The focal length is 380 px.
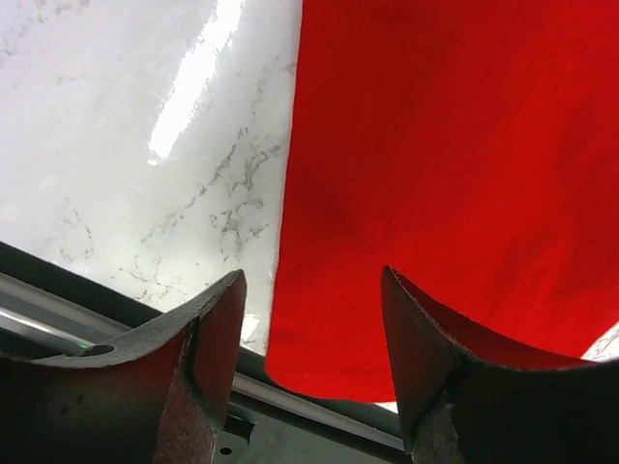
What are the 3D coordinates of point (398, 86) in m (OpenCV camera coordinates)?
(0.030, -0.052, 0.134)

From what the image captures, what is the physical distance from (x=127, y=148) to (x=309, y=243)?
0.079m

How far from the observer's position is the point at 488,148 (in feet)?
0.476

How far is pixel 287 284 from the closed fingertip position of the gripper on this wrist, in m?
0.025

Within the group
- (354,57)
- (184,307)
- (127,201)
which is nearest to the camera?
(184,307)

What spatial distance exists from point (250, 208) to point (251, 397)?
0.115 m

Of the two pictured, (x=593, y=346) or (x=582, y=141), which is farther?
(x=593, y=346)

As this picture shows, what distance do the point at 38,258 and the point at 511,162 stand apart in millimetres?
198

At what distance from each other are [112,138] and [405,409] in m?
0.135

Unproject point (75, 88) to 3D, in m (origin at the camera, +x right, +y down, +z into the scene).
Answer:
(-0.082, -0.050, 0.129)

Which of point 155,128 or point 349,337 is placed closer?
point 155,128

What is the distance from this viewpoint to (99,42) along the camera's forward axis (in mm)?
123

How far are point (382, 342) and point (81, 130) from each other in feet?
0.521

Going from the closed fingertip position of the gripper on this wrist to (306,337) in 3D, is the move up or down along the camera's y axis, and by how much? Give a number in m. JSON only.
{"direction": "down", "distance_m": 0.032}

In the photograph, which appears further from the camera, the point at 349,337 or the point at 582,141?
the point at 349,337

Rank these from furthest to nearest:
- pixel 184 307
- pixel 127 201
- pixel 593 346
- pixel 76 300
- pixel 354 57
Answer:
pixel 593 346, pixel 76 300, pixel 127 201, pixel 354 57, pixel 184 307

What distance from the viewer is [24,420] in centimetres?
4.2

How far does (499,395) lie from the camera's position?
54 millimetres

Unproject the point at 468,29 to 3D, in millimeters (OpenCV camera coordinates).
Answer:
(51, -68, 126)

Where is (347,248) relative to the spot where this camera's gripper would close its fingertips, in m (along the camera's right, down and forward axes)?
(0.016, -0.012, 0.015)

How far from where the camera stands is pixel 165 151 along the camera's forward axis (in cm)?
14.1

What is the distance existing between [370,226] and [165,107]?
9.1cm

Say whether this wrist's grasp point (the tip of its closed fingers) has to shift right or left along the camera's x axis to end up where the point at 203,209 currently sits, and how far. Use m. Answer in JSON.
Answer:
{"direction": "left", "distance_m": 0.043}

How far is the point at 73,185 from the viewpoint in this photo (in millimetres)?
144

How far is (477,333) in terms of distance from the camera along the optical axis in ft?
0.283

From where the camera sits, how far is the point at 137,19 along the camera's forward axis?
121 millimetres

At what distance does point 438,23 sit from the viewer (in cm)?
12.5
